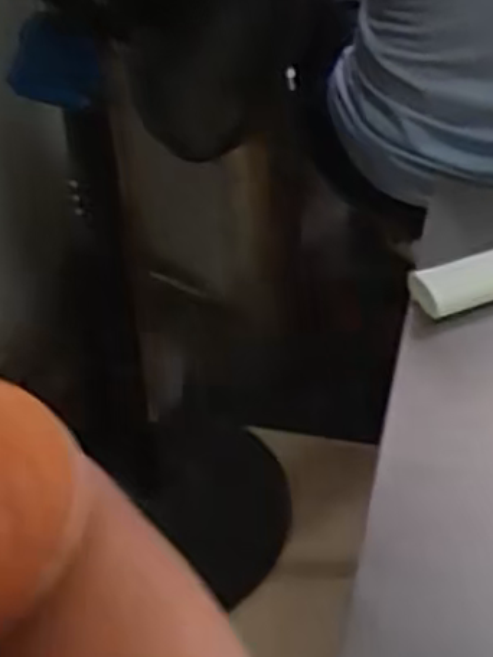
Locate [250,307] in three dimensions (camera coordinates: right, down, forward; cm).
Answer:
(0.8, -4.1, 182.8)

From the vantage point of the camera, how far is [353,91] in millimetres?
1088

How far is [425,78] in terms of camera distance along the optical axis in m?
1.008

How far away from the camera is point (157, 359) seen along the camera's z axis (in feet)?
5.070

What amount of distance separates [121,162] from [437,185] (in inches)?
18.79

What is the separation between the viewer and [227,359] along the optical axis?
6.053ft

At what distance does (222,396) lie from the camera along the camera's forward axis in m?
1.851

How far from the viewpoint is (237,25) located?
97.0cm

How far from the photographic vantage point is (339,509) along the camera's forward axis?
1.552 meters

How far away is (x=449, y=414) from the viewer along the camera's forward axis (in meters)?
0.694

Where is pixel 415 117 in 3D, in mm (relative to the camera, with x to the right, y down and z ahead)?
(186, -231, 1039)

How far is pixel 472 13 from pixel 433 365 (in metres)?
0.398

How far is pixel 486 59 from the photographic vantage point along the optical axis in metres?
0.945

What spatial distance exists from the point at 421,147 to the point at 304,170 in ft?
2.300

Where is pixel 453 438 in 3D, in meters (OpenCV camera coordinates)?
(0.143, 0.075, 0.679)

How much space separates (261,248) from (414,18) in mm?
838
